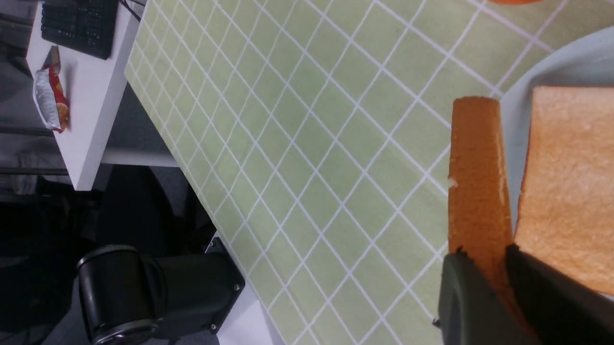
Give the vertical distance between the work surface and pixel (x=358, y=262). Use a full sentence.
Pixel (x=358, y=262) is 0 mm above the work surface.
